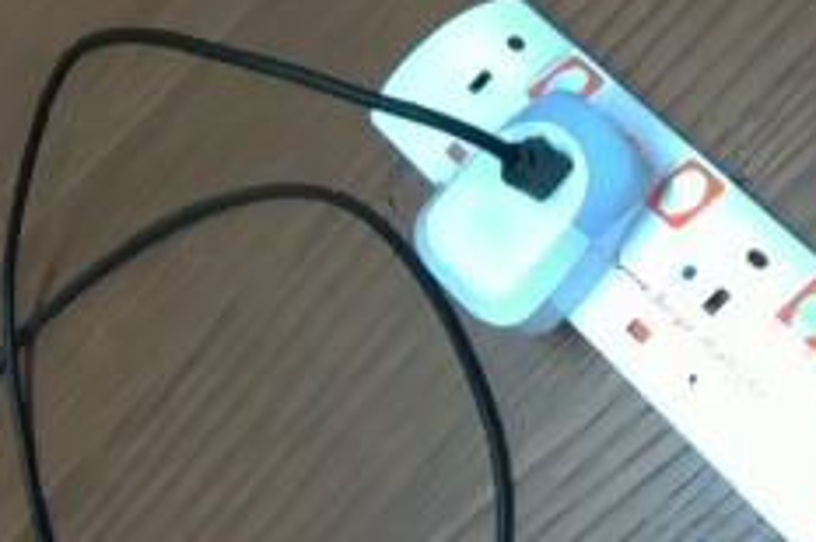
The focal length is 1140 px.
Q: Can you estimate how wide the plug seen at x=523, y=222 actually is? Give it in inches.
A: 2.7in
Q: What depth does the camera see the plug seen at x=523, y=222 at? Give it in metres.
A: 0.326m
